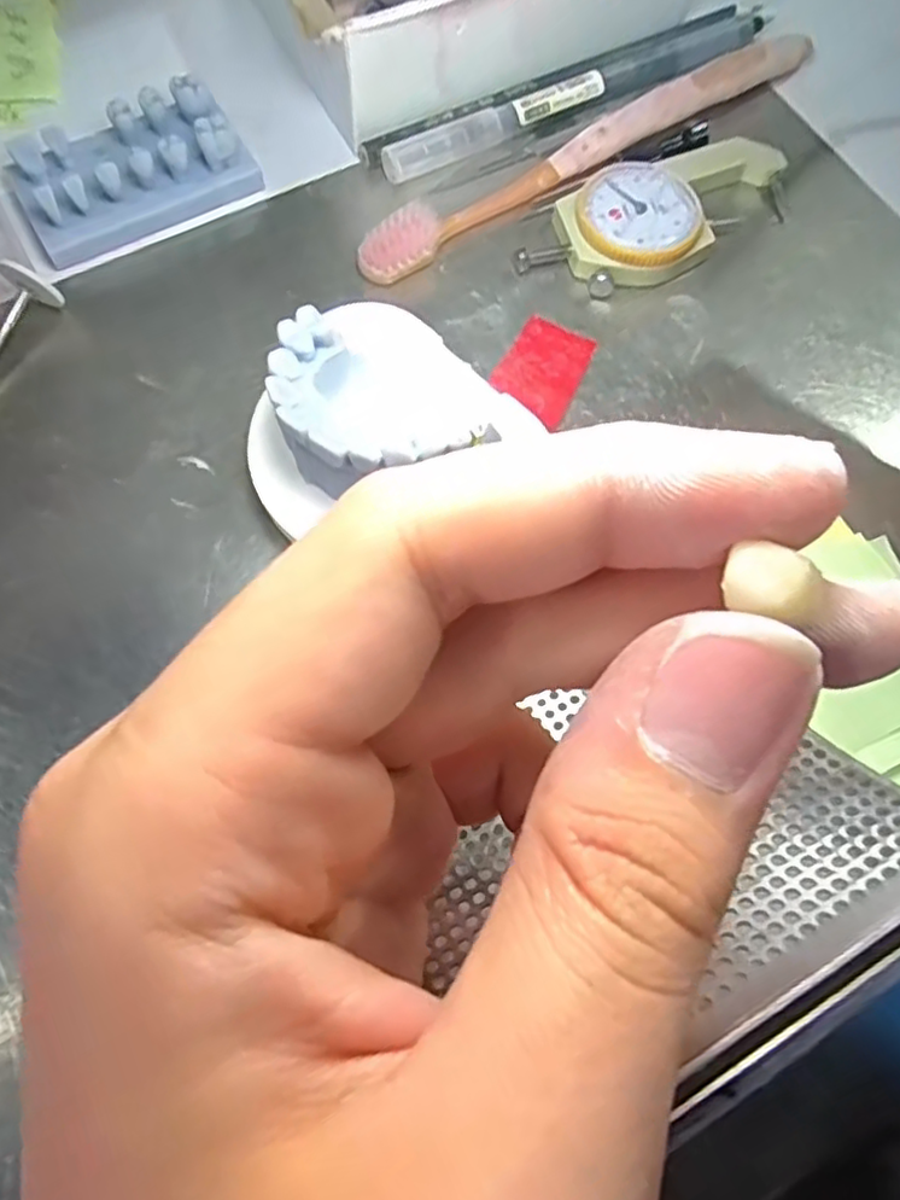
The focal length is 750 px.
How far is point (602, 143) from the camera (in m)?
0.24
